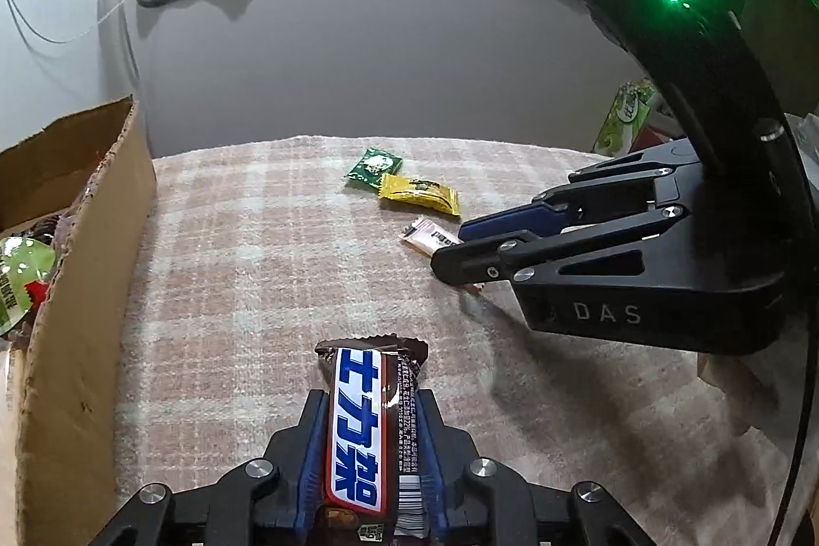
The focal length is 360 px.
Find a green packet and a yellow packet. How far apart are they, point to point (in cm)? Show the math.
Green packet: at (376, 161), depth ≈ 21.2 cm
Yellow packet: at (424, 193), depth ≈ 18.9 cm
Gap in the image plane ≈ 3.9 cm
Depth gap = 21.2 − 18.9 = 2.3 cm
Straight-line distance = √(gap in the image plane² + depth gap²) = √(3.9² + 2.3²) = 4.5 cm
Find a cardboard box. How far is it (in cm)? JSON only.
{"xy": [94, 150], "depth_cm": 16.0}
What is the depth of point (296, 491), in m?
0.073
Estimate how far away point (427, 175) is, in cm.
21.6
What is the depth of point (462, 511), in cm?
6.6
